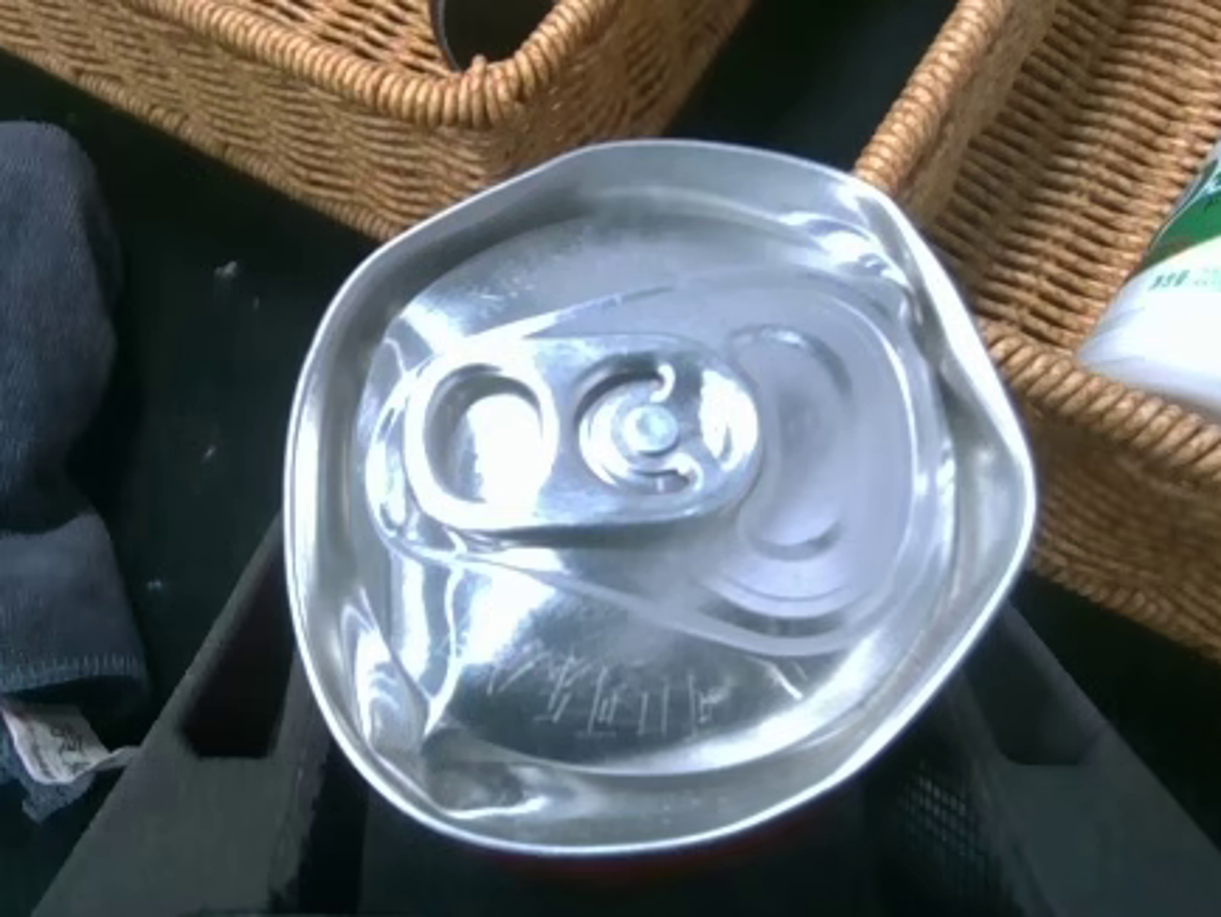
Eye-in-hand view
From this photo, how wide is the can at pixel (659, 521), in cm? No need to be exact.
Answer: roughly 7 cm
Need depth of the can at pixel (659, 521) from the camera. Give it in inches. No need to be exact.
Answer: The can at pixel (659, 521) sits about 3 in away.
